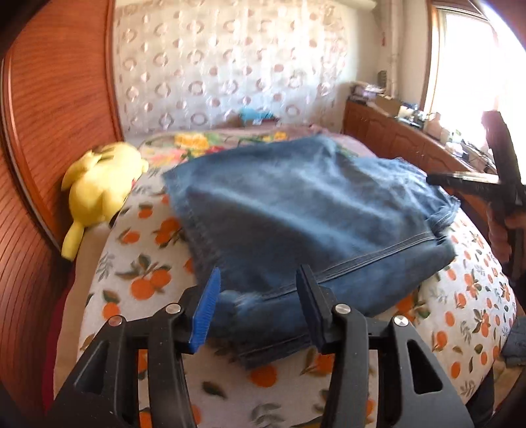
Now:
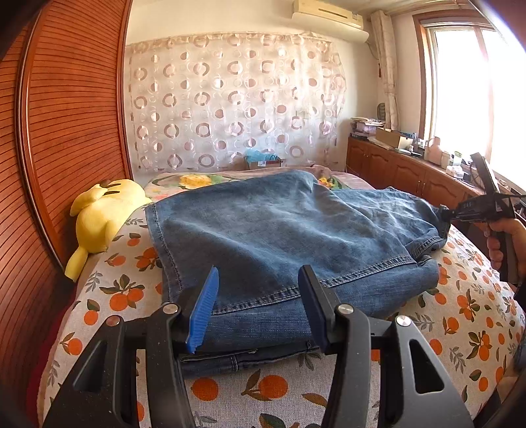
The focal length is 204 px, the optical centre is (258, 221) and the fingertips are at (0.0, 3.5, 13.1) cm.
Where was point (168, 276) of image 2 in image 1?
[200, 253]
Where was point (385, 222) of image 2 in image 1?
[403, 196]
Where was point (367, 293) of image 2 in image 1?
[405, 267]
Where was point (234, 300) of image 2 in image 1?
[285, 281]
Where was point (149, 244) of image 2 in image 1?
[164, 216]
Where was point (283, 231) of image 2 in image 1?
[319, 201]
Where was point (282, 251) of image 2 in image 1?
[322, 222]
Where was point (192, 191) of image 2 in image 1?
[214, 153]
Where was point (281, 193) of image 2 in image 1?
[307, 158]
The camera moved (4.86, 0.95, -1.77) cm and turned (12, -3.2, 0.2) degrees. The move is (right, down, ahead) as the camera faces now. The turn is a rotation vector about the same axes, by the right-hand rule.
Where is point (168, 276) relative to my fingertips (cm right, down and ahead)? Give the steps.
In image 1: (200, 253)
Lens distortion: too large to triangulate
Estimated depth ~ 17.3 cm
Right of the camera ~ -8.4 cm
Down from the camera ~ 5.2 cm
Offset = (right, down, depth) - fingertips = (-8.4, 5.2, 17.3) - (0.0, 3.5, 13.1) = (-8.4, 1.7, 4.2) cm
Between the fingers? no
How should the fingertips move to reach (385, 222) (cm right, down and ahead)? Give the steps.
In image 1: (403, 196)
Lens distortion: too large to triangulate
Estimated depth ~ 26.1 cm
Right of the camera ~ 19.1 cm
Down from the camera ~ 0.2 cm
Offset = (right, down, depth) - fingertips = (19.1, 0.2, 26.1) - (0.0, 3.5, 13.1) = (19.1, -3.3, 13.0) cm
Between the fingers? no
